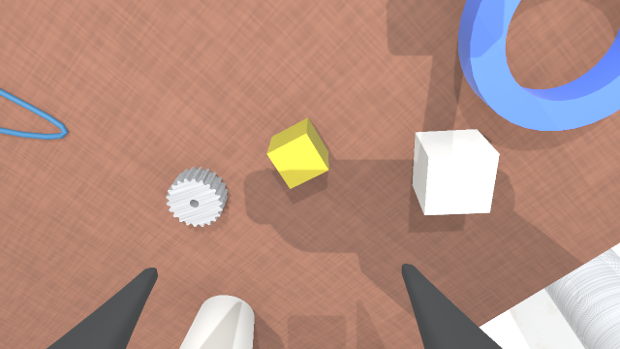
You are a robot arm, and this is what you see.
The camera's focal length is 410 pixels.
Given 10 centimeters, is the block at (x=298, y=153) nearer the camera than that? No.
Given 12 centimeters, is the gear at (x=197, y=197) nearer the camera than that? No.
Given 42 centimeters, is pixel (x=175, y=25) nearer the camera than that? Yes.
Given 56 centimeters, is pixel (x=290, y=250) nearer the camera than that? Yes.
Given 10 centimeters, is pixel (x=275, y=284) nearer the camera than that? No.
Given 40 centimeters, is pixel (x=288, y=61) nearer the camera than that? Yes.
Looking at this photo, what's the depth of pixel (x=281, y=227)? ~32 centimeters.
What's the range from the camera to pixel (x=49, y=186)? ~31 centimeters.
